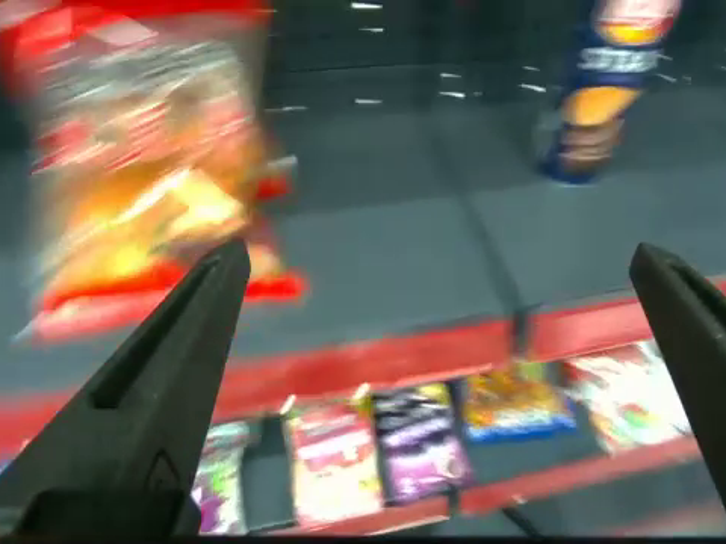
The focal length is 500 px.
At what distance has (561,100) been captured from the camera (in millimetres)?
421

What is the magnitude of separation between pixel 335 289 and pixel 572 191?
24.5 cm

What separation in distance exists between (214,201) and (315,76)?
22.1cm

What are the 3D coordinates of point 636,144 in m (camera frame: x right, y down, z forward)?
(0.287, -0.134, 0.502)

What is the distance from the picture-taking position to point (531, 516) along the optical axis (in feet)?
3.242

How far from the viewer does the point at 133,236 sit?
1.148ft

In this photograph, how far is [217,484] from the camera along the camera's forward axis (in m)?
0.646

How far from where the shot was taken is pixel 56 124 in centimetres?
35.8

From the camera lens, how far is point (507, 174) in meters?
0.471

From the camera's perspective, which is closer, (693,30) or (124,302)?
(124,302)

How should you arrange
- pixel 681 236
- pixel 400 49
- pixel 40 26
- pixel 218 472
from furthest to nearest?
pixel 218 472, pixel 400 49, pixel 681 236, pixel 40 26

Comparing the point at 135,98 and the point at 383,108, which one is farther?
the point at 383,108

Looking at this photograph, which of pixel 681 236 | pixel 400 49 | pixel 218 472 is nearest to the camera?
pixel 681 236

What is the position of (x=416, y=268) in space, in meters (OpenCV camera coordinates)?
(0.044, -0.002, 0.392)

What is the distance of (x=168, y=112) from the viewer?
0.355m

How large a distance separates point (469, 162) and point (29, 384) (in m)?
0.392

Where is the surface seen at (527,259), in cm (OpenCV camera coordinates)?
(13.5, -1.0, 39.7)

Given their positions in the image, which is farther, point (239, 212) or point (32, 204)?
point (32, 204)

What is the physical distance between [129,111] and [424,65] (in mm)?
292

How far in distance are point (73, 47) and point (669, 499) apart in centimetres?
123.5

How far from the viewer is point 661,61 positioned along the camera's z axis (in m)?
0.563

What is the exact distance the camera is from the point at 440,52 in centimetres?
50.7

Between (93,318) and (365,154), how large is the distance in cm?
27.2
